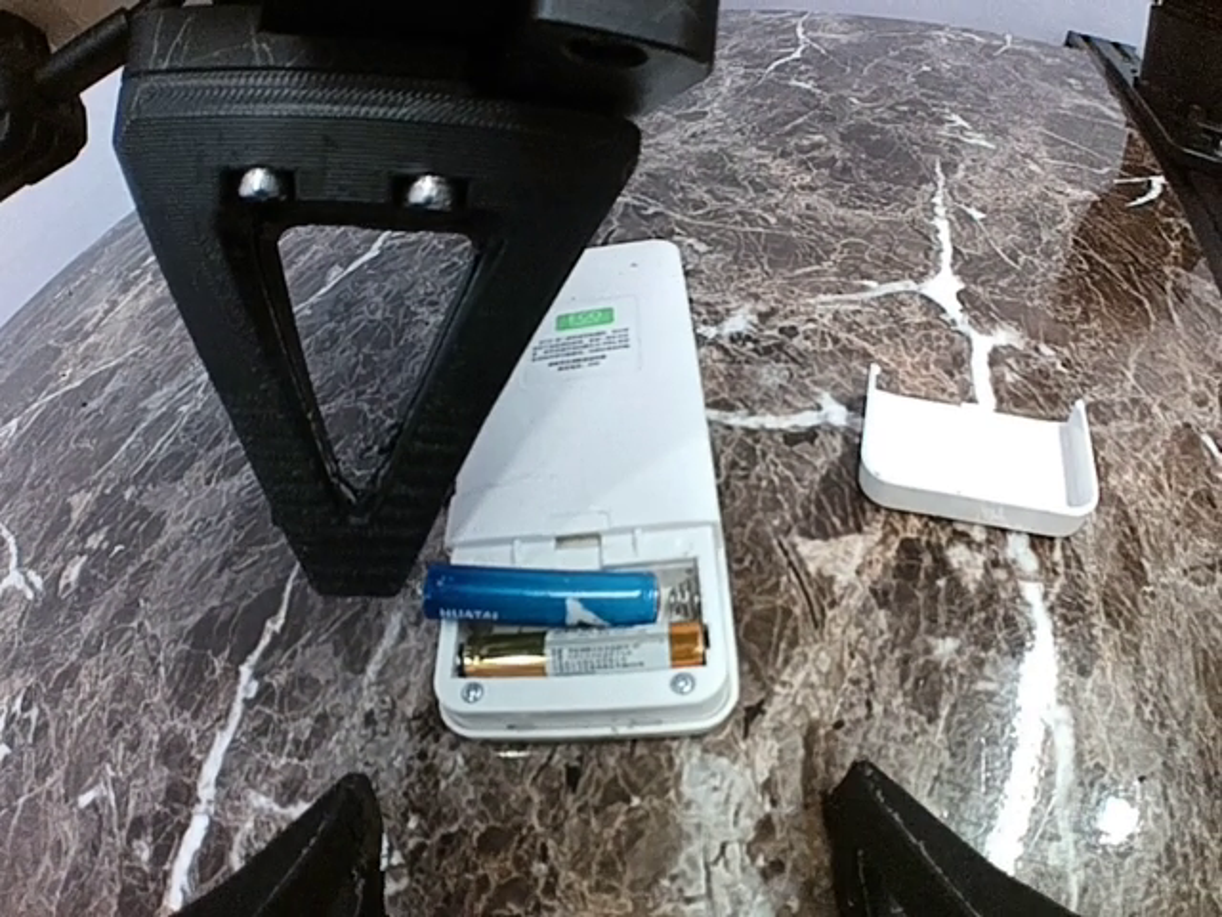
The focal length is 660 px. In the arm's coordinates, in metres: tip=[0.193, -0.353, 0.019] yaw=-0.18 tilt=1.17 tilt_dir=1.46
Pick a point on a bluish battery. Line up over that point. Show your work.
Bluish battery: at (524, 597)
Spot straight below the gripper: (621, 821)
Gap right in the picture ≈ -0.014 m
Gap up in the picture ≈ 0.036 m
Picture right, in the arm's axes = (cos(yaw), sin(yaw)) = (cos(-0.18), sin(-0.18)) = (0.984, -0.179)
Picture up, in the arm's axes = (-sin(yaw), cos(yaw)) = (0.179, 0.984)
Move = gap right · picture right + gap up · picture up = -0.014 · (0.984, -0.179) + 0.036 · (0.179, 0.984) = (-0.007, 0.038) m
Goal = tip + move = (0.193, -0.353) + (-0.007, 0.038) = (0.186, -0.315) m
Length of the move = √((-0.007)² + 0.038²) = 0.039 m
Lined up before moving (within 0.02 m)? 0.039 ≥ 0.02, so no
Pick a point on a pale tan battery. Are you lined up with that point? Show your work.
Pale tan battery: at (545, 654)
Spot straight below the gripper: (621, 821)
Gap right in the picture ≈ -0.011 m
Gap up in the picture ≈ 0.027 m
Picture right, in the arm's axes = (cos(yaw), sin(yaw)) = (cos(-0.18), sin(-0.18)) = (0.984, -0.179)
Picture up, in the arm's axes = (-sin(yaw), cos(yaw)) = (0.179, 0.984)
Move = gap right · picture right + gap up · picture up = -0.011 · (0.984, -0.179) + 0.027 · (0.179, 0.984) = (-0.006, 0.029) m
Goal = tip + move = (0.193, -0.353) + (-0.006, 0.029) = (0.187, -0.324) m
Length of the move = √((-0.006)² + 0.029²) = 0.030 m
Lined up (within 0.02 m)? 0.030 ≥ 0.02, so no
